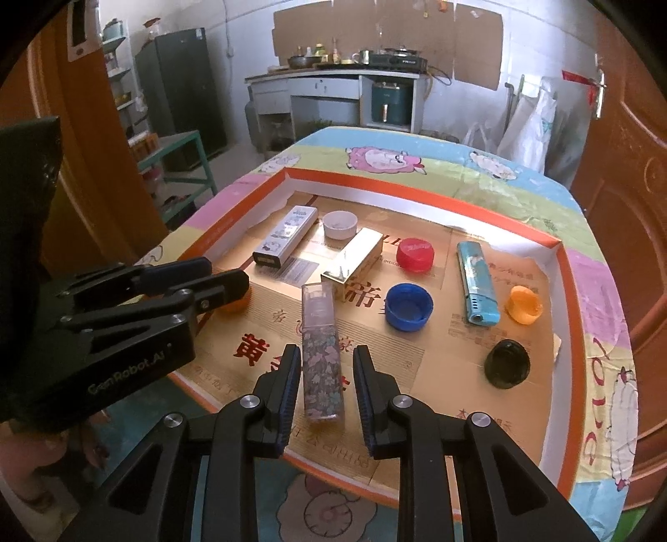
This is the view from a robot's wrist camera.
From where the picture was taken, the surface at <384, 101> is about 127 cm away.
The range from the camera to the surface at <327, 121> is 167 cm.
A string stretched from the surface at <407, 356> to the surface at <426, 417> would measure 8 cm.
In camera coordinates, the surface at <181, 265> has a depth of 15 cm.
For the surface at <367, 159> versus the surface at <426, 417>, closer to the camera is the surface at <426, 417>.
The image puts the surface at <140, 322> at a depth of 8 cm.
